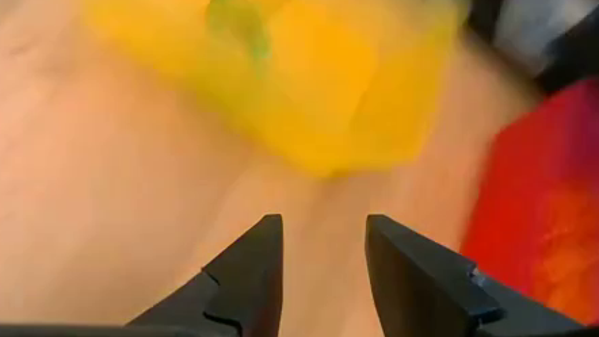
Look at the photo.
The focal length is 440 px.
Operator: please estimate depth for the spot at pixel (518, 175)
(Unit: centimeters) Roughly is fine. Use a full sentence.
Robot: The depth of the spot at pixel (518, 175) is 29 cm.
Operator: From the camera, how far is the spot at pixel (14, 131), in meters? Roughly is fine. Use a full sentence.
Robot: From the viewpoint of this photo, the spot at pixel (14, 131) is 0.19 m away.
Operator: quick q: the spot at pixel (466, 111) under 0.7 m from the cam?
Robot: Yes
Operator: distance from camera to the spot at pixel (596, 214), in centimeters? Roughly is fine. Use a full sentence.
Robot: In camera coordinates, the spot at pixel (596, 214) has a depth of 28 cm.
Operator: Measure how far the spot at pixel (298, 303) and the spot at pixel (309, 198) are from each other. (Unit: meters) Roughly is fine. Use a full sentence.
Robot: In the real scene, the spot at pixel (298, 303) and the spot at pixel (309, 198) are separated by 0.06 m, point to point.
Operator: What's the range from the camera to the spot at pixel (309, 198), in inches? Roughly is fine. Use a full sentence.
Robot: The distance between the lens and the spot at pixel (309, 198) is 10 in.
